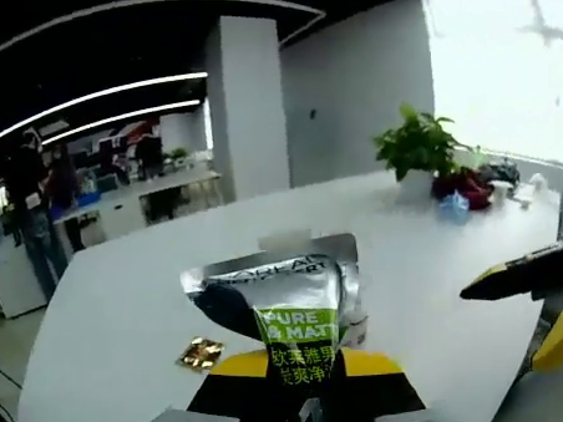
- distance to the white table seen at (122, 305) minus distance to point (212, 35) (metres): -1.95
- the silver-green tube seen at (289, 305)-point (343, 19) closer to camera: silver-green tube seen at (289, 305)
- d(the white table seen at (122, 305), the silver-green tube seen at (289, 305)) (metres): 0.53
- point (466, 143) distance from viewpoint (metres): 1.79
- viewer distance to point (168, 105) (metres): 4.92
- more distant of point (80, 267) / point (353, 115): point (353, 115)
